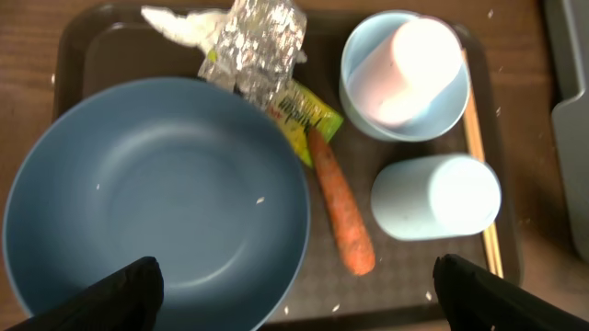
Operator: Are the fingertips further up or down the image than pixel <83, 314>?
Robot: The fingertips are further up in the image.
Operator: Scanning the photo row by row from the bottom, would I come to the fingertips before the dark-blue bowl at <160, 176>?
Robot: Yes.
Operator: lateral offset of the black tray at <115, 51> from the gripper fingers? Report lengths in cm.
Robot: 16.4 cm to the left, more or less.
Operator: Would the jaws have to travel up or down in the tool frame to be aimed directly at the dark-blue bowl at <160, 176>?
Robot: Go down.
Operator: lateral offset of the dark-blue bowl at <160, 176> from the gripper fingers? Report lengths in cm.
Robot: 11.7 cm to the left, more or less.
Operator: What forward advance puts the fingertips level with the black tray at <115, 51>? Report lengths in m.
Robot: Still 0.216 m.
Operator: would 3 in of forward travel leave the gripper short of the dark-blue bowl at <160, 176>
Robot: yes
